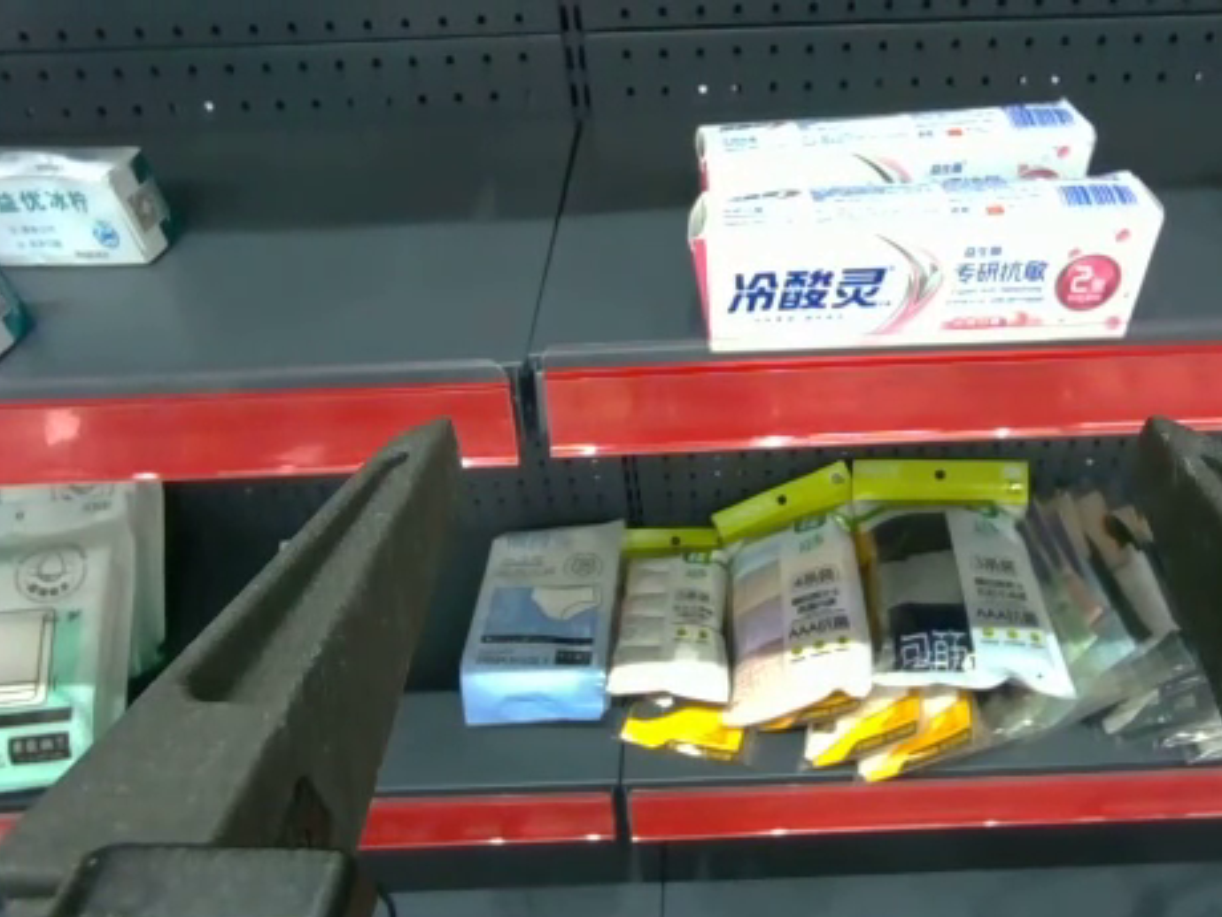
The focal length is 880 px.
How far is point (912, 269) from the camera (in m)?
0.35
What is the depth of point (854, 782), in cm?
68.6
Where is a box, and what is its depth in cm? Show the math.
Pixel: (955, 261)
Edges: (698, 270), (1152, 255)
Span in the image = sqrt((1152 - 698)^2 + (270 - 255)^2) = 454 px
True span ≈ 18.2 cm
Distance = focal length * true span / span in the image = 880 * 18.2 / 454 = 35.3 cm
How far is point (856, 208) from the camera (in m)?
0.35
